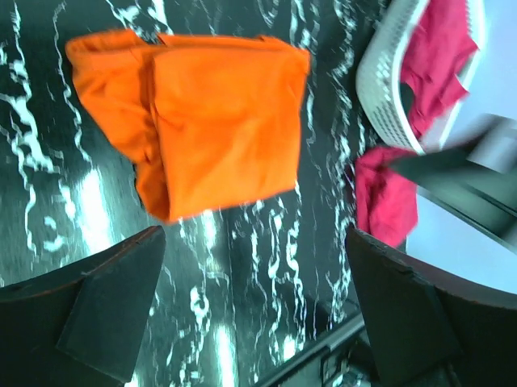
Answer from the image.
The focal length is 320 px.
How wide does the orange cloth at 199,109 measure? Tell me briefly. Answer: Probably around 23.6 cm.
Tell me the distance from the camera to the magenta cloth at 440,47. Tell me briefly. Answer: Approximately 53.2 cm.
please estimate depth for the orange cloth at 199,109
Answer in a sentence. Answer: The depth is 31.9 cm.
